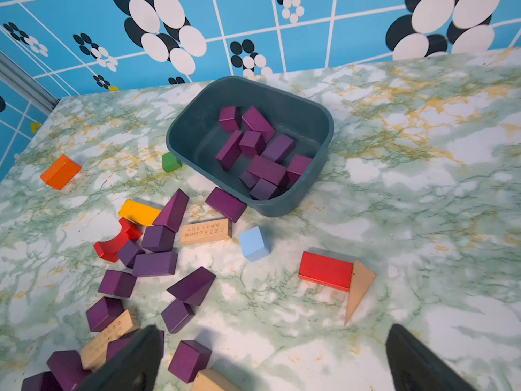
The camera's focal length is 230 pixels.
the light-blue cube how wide It's about 1.3 inches across.
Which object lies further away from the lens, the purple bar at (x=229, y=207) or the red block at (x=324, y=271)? The purple bar lies farther out.
